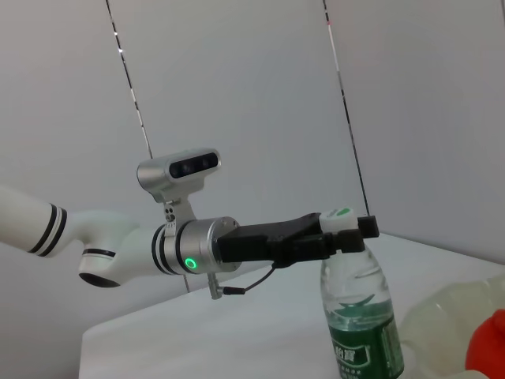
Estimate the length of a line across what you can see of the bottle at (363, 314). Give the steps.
True size ≈ 5.7 cm
Edges: (328, 322), (392, 309)
Size in the image = √((392 - 328)² + (322 - 309)²) = 65 px
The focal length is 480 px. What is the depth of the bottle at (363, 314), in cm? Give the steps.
Depth = focal length × true size / size in the image = 480 × 5.7 / 65 = 42.1 cm
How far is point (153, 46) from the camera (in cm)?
86.2
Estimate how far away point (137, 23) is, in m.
0.850
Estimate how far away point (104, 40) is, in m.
0.837
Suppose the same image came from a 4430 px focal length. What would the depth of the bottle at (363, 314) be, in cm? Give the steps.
Depth = focal length × true size / size in the image = 4430 × 5.7 / 65 = 388.5 cm
